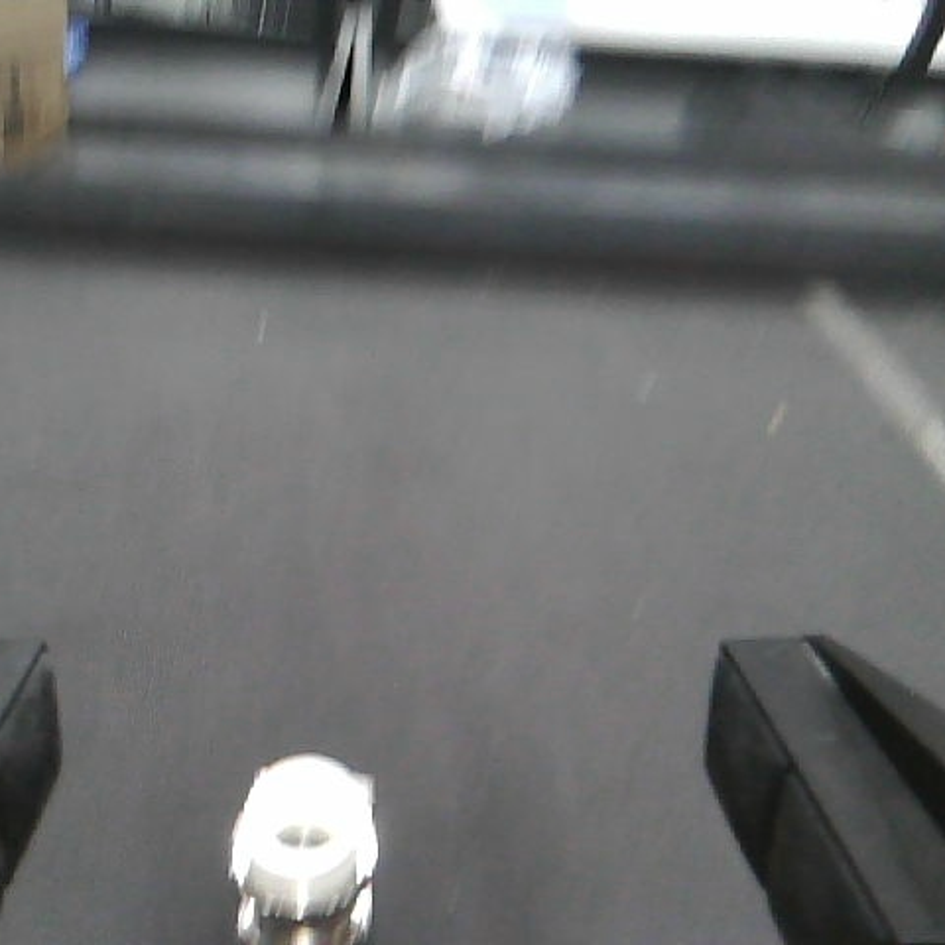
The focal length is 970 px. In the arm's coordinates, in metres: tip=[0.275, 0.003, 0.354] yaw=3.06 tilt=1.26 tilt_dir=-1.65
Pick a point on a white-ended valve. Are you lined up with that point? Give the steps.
White-ended valve: pixel (306, 837)
Where the gripper would land if lowered vertically: below the picture
Offset right in the picture ≈ -0.018 m
Offset up in the picture ≈ 0.099 m
Picture right, in the arm's axes = (cos(yaw), sin(yaw)) = (cos(3.06), sin(3.06)) = (-0.997, 0.082)
Picture up, in the arm's axes = (-sin(yaw), cos(yaw)) = (-0.082, -0.997)
Move = offset right · picture right + offset up · picture up = -0.018 · (-0.997, 0.082) + 0.099 · (-0.082, -0.997) = (0.010, -0.100) m
Goal = tip + move = (0.275, 0.003) + (0.010, -0.100) = (0.285, -0.097) m
Distance to move = √(0.010² + (-0.100)²) = 0.100 m
Lined up (within 0.02 m)? 0.100 ≥ 0.02, so no
